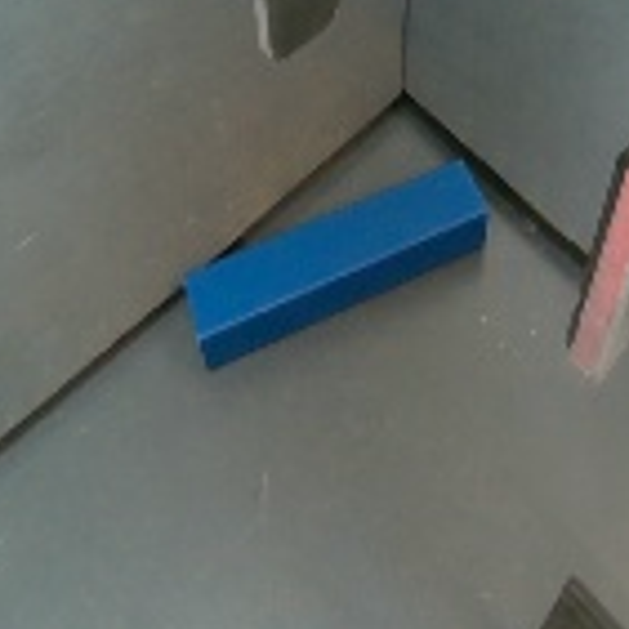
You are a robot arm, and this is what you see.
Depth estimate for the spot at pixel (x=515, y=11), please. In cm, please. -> Around 36.3 centimeters
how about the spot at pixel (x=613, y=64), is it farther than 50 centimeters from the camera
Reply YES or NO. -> NO
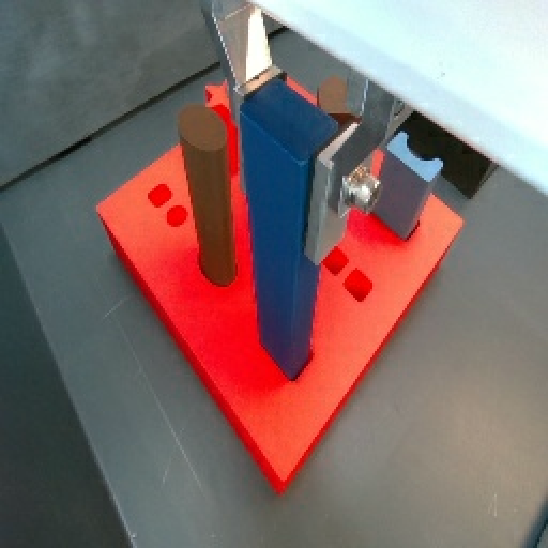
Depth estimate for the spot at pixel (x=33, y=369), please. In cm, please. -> Around 25.3 centimeters
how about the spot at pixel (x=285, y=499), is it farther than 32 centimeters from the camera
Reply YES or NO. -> NO
